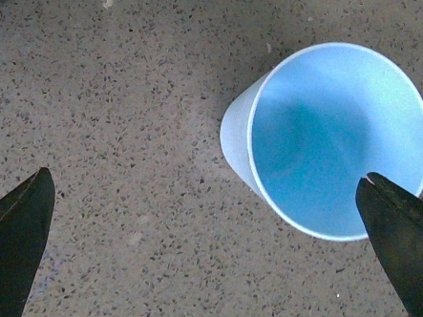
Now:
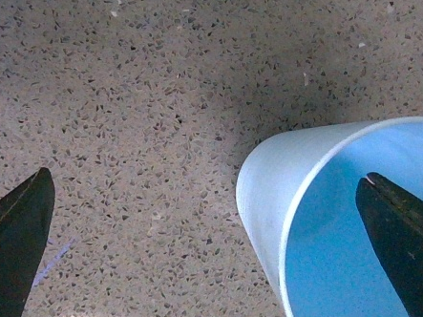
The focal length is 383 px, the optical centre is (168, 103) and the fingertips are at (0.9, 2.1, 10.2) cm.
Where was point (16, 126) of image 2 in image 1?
[41, 96]
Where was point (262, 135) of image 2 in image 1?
[237, 93]
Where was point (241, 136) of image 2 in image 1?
[221, 95]
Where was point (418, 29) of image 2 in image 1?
[353, 4]
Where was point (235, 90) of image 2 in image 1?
[213, 59]
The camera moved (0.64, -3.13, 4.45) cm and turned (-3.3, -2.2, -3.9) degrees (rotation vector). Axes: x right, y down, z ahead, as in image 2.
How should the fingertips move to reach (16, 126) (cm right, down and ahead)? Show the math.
In image 1: (41, 96)
Lens distortion: small
Without the rotation = (41, 96) rotated by (3.3, 2.2, 3.9) degrees = (58, 66)
Parallax in y = 66 − 126 = -60 px
Pixels from centre = 66 − 103 = -37 px
Depth = (focal length × move down − pixels from centre × move ahead) ÷ parallax = (383 × (-3.13) − (-37) × 4.45) ÷ (-60) = (-1198.79 − (-164.65)) ÷ (-60) = -1034.14 ÷ (-60) = 17.2 cm
Right of the camera = (x − centre x) × depth ÷ focal length = (16 − 168) × 17.2 ÷ 383 = -6.8 cm
Down from the camera = (y − centre y) × depth ÷ focal length = (126 − 103) × 17.2 ÷ 383 = 1.0 cm
From the fingertips = (right, down, depth) − fingertips = (-6.8, 1.0, 17.2) − (0.9, 2.1, 10.2) = (-7.7, -1.1, 7.0) cm
Is that point where the fingertips would close? no
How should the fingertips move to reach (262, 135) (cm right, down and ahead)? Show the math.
In image 1: (237, 93)
Lens distortion: small
Without the rotation = (237, 93) rotated by (3.3, 2.2, 3.9) degrees = (254, 76)
Parallax in y = 76 − 135 = -59 px
Pixels from centre = 76 − 103 = -27 px
Depth = (focal length × move down − pixels from centre × move ahead) ÷ parallax = (383 × (-3.13) − (-27) × 4.45) ÷ (-59) = (-1198.79 − (-120.15)) ÷ (-59) = -1078.64 ÷ (-59) = 18.3 cm
Right of the camera = (x − centre x) × depth ÷ focal length = (262 − 168) × 18.3 ÷ 383 = 4.5 cm
Down from the camera = (y − centre y) × depth ÷ focal length = (135 − 103) × 18.3 ÷ 383 = 1.5 cm
From the fingertips = (right, down, depth) − fingertips = (4.5, 1.5, 18.3) − (0.9, 2.1, 10.2) = (3.6, -0.6, 8.1) cm
Is that point where the fingertips would close? no
